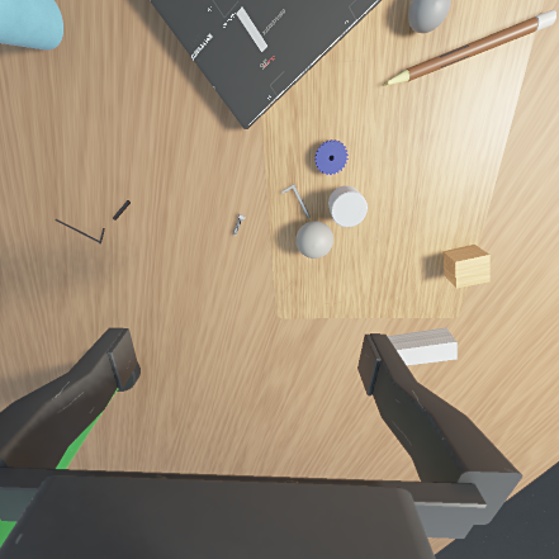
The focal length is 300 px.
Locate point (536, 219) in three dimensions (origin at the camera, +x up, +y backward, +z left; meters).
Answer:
(0.064, -0.350, -0.279)

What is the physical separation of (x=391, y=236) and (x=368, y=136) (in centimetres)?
11.4

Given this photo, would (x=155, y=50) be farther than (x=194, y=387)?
No

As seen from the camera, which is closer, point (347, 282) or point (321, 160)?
point (321, 160)

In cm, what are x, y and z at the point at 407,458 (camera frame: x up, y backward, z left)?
(-32.4, -54.4, -22.8)

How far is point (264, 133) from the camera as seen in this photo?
12.83 inches

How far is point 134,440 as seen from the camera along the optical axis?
1.927ft

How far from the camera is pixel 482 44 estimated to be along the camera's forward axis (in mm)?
278

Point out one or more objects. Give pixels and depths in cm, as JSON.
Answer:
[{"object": "gear", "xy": [325, 155], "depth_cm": 31.9}, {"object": "hex key", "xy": [298, 197], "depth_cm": 34.9}, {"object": "bolt", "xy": [238, 223], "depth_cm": 36.5}, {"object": "cylinder", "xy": [347, 205], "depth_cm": 31.4}, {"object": "ball", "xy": [314, 240], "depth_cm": 33.1}, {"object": "block", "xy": [467, 265], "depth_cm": 34.2}]

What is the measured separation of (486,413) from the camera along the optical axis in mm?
482

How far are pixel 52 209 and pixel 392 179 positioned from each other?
16.65 inches

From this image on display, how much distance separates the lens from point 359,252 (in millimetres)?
378

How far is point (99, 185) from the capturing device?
36.1cm

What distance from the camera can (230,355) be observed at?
0.467 meters

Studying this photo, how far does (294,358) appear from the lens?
460 mm

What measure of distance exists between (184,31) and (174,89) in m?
0.055

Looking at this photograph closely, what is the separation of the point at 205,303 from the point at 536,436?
1.850ft
